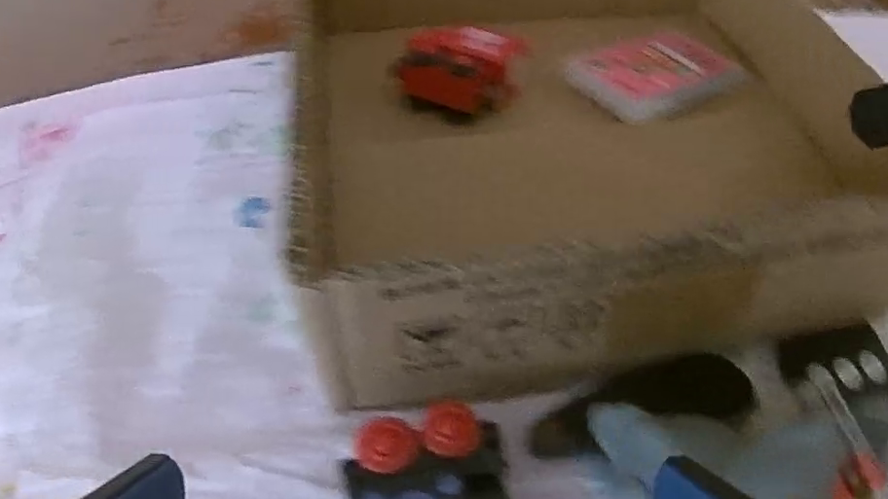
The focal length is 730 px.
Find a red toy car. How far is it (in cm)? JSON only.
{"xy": [452, 69], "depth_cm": 31.9}
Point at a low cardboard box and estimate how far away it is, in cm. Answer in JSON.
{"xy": [624, 267], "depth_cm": 20.9}
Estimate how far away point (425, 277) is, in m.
0.20
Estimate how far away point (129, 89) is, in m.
0.38
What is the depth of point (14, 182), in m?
0.34
